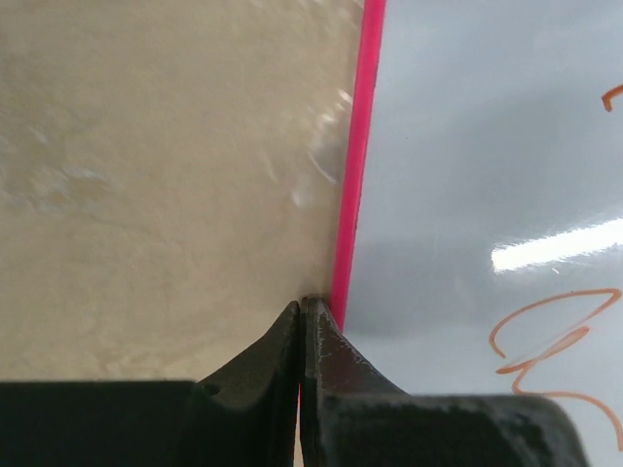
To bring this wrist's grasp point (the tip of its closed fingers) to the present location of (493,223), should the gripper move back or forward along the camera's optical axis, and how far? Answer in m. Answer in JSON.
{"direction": "back", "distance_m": 0.019}

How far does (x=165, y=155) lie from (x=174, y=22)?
0.040 m

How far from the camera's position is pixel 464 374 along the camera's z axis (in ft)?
0.488

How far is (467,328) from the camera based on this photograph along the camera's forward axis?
0.143 metres

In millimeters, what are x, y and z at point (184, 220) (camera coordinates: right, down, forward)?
(-44, -5, 148)

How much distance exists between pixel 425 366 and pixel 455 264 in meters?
0.042

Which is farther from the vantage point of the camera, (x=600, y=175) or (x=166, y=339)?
(x=166, y=339)

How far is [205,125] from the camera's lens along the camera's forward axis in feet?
0.442

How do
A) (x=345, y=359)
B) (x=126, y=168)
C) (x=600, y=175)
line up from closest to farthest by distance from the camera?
1. (x=345, y=359)
2. (x=600, y=175)
3. (x=126, y=168)

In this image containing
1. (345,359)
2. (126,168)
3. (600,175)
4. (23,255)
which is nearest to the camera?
(345,359)

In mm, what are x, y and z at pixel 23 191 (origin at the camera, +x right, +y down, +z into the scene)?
(-105, -15, 157)

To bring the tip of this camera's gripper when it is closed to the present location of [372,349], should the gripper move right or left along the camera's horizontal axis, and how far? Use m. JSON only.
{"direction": "right", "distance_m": 0.023}

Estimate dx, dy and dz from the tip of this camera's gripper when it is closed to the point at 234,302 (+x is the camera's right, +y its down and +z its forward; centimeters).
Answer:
(-2.8, 0.0, 0.9)

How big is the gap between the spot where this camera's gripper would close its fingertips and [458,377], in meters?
0.061

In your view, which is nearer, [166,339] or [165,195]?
[165,195]

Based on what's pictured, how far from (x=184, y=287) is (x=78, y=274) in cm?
4.4

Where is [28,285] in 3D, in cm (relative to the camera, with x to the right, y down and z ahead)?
(-11.4, 2.1, 17.3)

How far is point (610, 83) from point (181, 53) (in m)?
0.123

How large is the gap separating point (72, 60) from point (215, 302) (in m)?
0.093

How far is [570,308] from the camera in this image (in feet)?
0.438

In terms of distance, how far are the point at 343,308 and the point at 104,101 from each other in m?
0.106

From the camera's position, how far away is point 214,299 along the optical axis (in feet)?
0.518

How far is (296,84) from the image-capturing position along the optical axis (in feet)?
0.409

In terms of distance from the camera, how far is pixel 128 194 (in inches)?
5.87

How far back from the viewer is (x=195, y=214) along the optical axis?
147 millimetres

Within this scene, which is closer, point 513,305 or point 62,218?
point 513,305

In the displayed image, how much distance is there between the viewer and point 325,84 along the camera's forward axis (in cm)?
12.3
